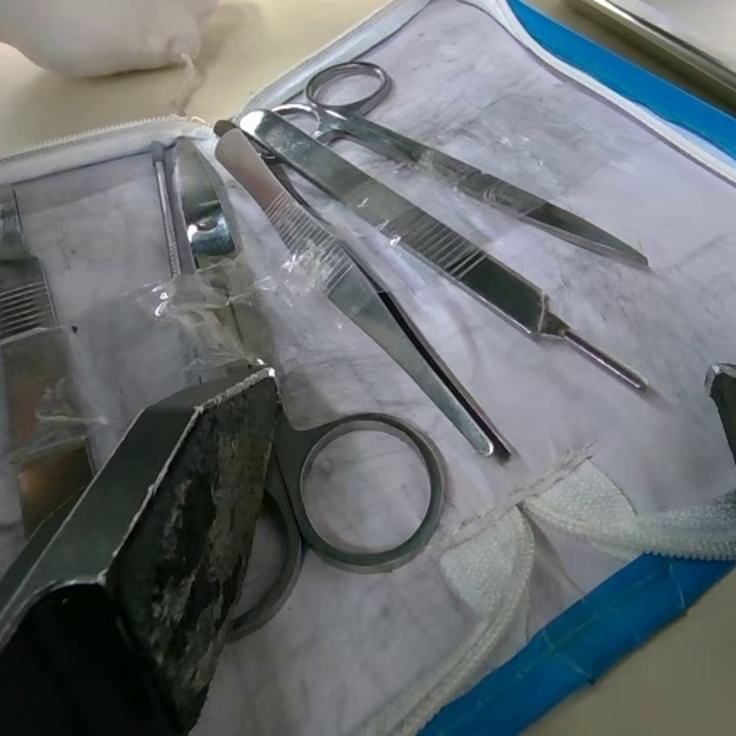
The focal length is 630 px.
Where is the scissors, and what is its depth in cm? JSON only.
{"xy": [296, 448], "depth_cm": 10.1}
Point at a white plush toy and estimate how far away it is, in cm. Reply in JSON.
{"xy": [76, 20], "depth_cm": 19.4}
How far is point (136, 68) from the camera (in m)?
0.200
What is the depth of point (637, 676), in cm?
8.1
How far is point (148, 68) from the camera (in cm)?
20.1
